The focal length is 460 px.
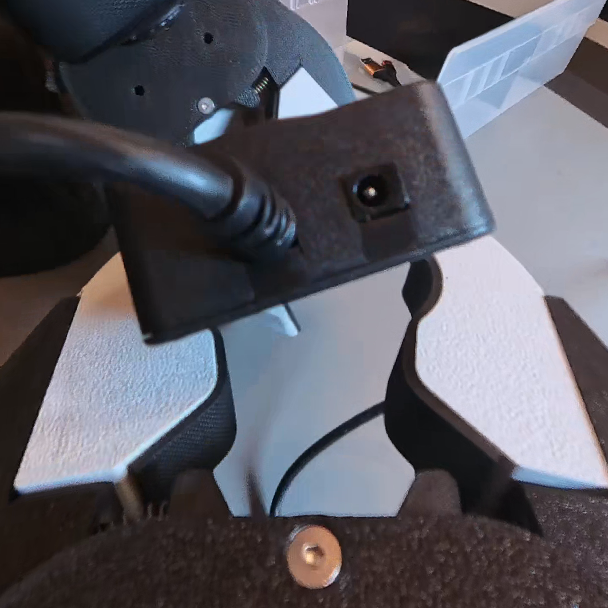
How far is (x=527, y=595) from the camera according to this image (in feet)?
0.169

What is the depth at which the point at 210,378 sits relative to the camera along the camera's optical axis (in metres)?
0.077

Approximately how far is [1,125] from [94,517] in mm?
47

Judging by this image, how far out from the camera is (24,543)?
0.060 meters

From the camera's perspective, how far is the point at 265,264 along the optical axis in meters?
0.068

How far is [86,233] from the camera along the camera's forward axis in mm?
270

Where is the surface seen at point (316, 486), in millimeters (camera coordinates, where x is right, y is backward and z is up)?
(5, -208, -73)

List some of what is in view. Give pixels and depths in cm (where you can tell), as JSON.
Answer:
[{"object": "round power socket", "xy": [375, 192], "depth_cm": 6.7}, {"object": "counter", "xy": [597, 248], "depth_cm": 29.2}, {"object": "clear plastic bin", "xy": [526, 28]}]

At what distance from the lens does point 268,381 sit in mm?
234

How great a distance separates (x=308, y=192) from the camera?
6.6cm

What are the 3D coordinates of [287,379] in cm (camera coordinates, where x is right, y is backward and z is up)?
(-0.8, -23.5, -3.4)

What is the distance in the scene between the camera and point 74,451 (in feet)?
0.224
